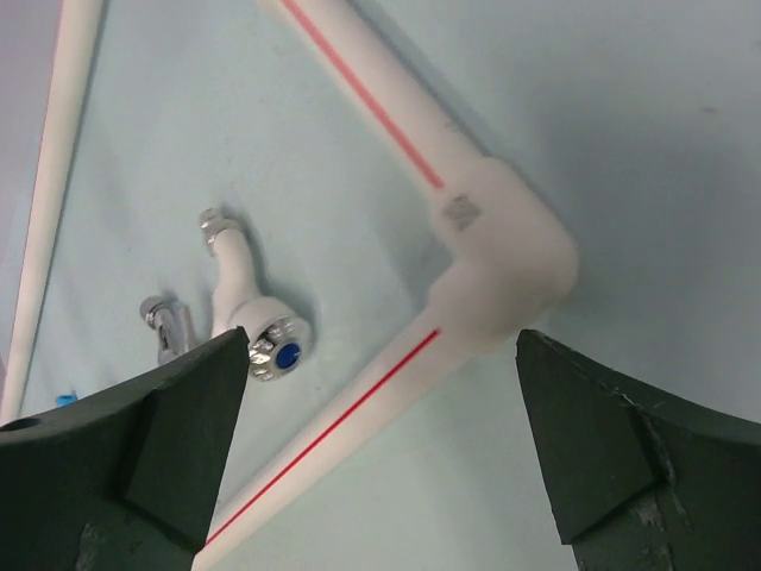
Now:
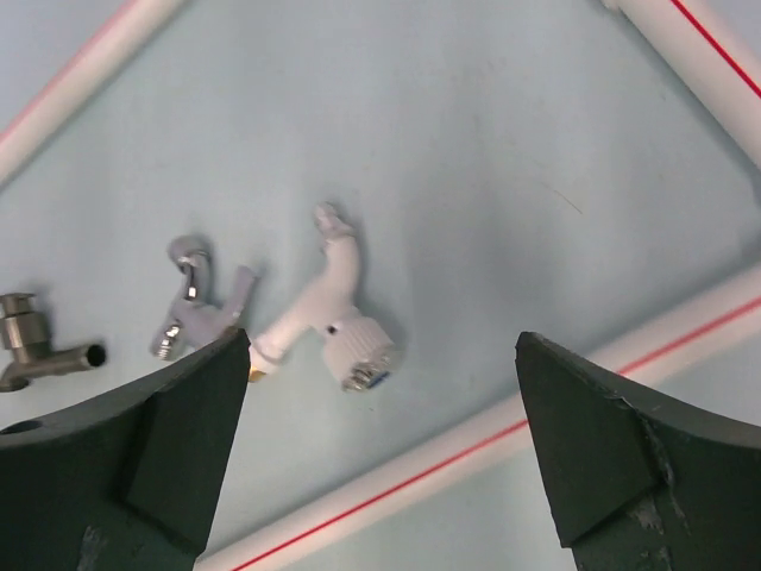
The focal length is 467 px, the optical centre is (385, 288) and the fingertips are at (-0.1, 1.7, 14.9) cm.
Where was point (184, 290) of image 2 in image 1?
[160, 343]
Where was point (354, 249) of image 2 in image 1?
[240, 240]
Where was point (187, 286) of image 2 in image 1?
[160, 339]
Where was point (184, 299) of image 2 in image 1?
[163, 349]
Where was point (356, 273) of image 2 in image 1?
[245, 259]
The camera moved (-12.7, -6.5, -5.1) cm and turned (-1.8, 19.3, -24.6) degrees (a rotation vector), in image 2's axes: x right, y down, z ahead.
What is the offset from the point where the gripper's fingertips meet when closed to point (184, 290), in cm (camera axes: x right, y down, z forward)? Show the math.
Same point in image 1: (160, 343)
Lens distortion: small
With the camera's turn undone = (160, 343) rotated by (1.8, -19.3, 24.6) degrees = (-77, 176)
Parallax in x = -77 - 184 = -261 px
Pixels from centre = -77 - 385 = -462 px
Depth = (focal length * move right - pixels from centre * move ahead) / parallax = (467 * (-12.7) - (-462) * (-5.1)) / (-261) = (-5930.9 - 2356.2) / (-261) = -8287.1 / (-261) = 31.8 cm
Right of the camera = (x - centre x) * depth / focal length = (184 - 385) * 31.8 / 467 = -13.7 cm
Down from the camera = (y - centre y) * depth / focal length = (290 - 288) * 31.8 / 467 = 0.1 cm
From the fingertips = (right, down, depth) - fingertips = (-13.7, 0.1, 31.8) - (-0.1, 1.7, 14.9) = (-13.6, -1.6, 16.9) cm
Between the fingers? no
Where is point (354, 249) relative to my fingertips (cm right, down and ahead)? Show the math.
Same point in image 1: (240, 240)
Lens distortion: small
With the camera's turn undone = (240, 240) rotated by (1.8, -19.3, 24.6) degrees = (89, 112)
Parallax in x = 89 - 354 = -265 px
Pixels from centre = 89 - 385 = -296 px
Depth = (focal length * move right - pixels from centre * move ahead) / parallax = (467 * (-12.7) - (-296) * (-5.1)) / (-265) = (-5930.9 - 1509.6) / (-265) = -7440.5 / (-265) = 28.1 cm
Right of the camera = (x - centre x) * depth / focal length = (354 - 385) * 28.1 / 467 = -1.9 cm
Down from the camera = (y - centre y) * depth / focal length = (249 - 288) * 28.1 / 467 = -2.3 cm
From the fingertips = (right, down, depth) - fingertips = (-1.9, -2.3, 28.1) - (-0.1, 1.7, 14.9) = (-1.8, -4.0, 13.2) cm
Between the fingers? no
